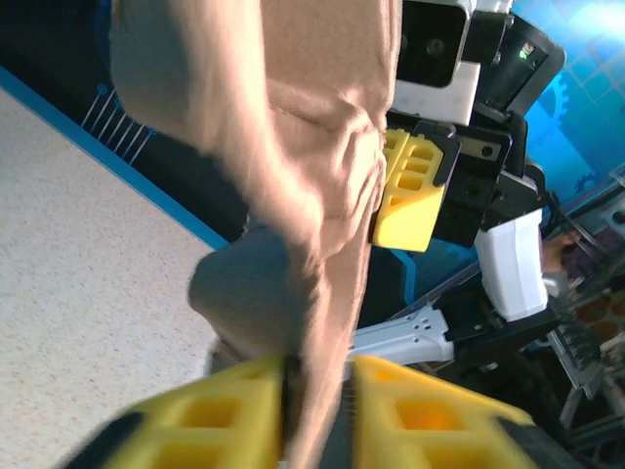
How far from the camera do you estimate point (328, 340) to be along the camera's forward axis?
9.5 cm

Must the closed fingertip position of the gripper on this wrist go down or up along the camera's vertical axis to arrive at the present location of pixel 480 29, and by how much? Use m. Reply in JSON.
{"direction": "up", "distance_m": 0.131}

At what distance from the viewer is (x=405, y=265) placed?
80.9 centimetres

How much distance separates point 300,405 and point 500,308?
420 mm

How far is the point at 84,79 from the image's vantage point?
688mm

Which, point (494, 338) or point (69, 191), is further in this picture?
point (69, 191)

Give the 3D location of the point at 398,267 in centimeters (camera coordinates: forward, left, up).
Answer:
(81.4, -18.5, -7.1)

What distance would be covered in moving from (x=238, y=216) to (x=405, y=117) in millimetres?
618

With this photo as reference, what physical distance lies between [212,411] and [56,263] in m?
0.57

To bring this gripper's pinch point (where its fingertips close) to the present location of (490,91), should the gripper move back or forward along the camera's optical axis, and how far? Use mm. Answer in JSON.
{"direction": "forward", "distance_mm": 165}

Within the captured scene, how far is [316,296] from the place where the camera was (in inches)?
3.42

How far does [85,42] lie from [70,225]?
1.083 ft

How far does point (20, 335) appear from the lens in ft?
1.45

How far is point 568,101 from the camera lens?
62.0cm

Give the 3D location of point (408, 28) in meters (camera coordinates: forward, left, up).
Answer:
(0.185, -0.047, 0.100)

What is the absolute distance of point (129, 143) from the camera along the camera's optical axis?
29.14 inches

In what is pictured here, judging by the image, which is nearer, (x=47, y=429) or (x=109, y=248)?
(x=47, y=429)

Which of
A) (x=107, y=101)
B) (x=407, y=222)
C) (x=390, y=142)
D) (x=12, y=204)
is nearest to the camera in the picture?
(x=407, y=222)

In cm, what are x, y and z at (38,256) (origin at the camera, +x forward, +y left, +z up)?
(51.4, 37.5, -3.1)

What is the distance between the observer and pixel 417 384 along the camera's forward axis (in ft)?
0.24

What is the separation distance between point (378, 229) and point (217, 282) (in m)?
0.08

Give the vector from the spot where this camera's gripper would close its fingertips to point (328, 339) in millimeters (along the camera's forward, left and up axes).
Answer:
(2, -3, 8)

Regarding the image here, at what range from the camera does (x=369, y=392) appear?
0.07 meters

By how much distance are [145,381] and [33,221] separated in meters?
0.28

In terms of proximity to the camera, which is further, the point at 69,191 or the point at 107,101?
the point at 107,101

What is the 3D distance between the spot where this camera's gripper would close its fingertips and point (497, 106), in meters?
0.25

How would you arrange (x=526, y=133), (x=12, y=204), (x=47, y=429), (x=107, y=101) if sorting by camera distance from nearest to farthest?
(x=526, y=133)
(x=47, y=429)
(x=12, y=204)
(x=107, y=101)
